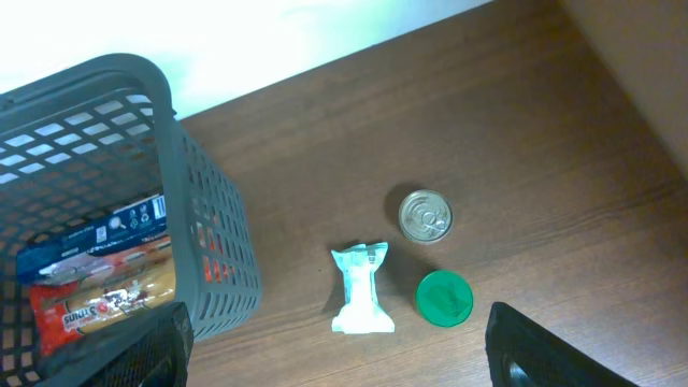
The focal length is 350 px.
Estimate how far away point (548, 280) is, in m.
0.472
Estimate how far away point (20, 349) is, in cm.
49.0
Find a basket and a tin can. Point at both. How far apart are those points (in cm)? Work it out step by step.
Basket: at (99, 149), depth ~ 43.1 cm
Tin can: at (426, 216), depth ~ 49.2 cm
Gap across the image ~ 43.0 cm
Depth gap = 49.2 - 43.1 = 6.1 cm
Total distance = sqrt(gap across the image**2 + depth gap**2) = sqrt(43.0**2 + 6.1**2) = 43.4 cm
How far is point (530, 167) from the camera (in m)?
0.522
